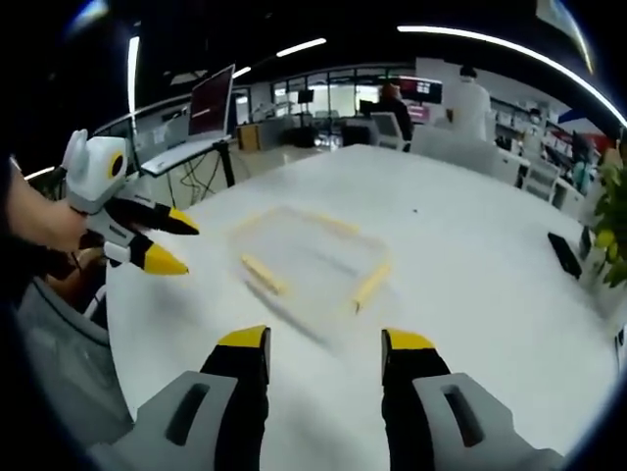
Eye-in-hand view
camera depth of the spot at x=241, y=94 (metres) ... 4.1
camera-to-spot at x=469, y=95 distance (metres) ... 1.4
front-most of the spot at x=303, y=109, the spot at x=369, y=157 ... spot at x=369, y=157
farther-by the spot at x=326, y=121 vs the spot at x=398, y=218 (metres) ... 4.0
